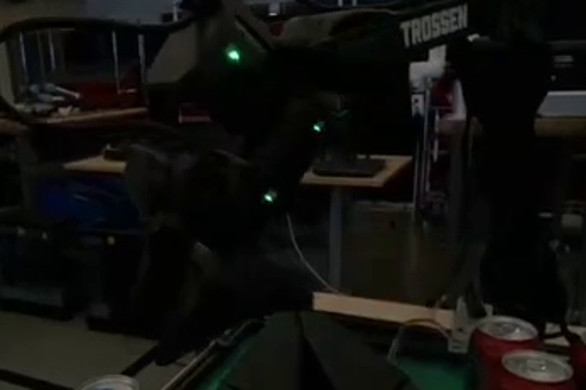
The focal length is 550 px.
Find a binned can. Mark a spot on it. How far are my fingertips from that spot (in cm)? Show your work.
Where the fingertips would meet: at (291, 338), depth ≈ 11.0 cm
Binned can: at (504, 333), depth ≈ 52.8 cm
Forward = object depth - fingertip depth = 52.8 - 11.0 = 41.8 cm
Right of the fingertips ≈ 24.6 cm
Down from the fingertips ≈ 6.9 cm
Straight-line distance = sqrt(forward^2 + right^2 + down^2) = sqrt(41.8^2 + 24.6^2 + 6.9^2) = 49.0 cm
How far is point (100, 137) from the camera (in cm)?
366.6
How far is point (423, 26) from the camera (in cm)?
44.1
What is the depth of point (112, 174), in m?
3.012
